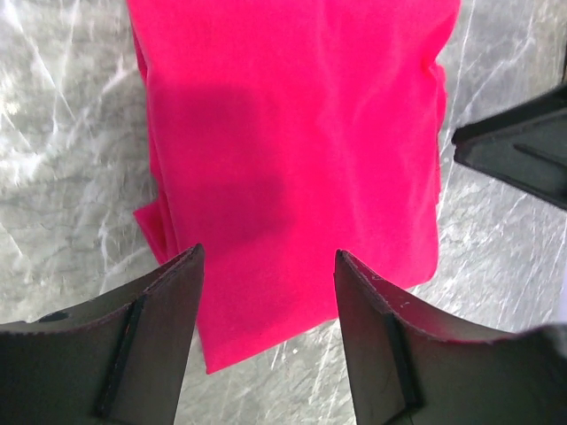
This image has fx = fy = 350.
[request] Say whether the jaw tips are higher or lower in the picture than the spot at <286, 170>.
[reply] Lower.
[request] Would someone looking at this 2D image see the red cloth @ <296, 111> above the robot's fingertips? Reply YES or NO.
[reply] YES.
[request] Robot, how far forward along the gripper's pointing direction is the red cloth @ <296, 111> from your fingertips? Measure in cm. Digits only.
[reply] 8.3
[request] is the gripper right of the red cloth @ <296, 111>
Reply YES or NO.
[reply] NO.
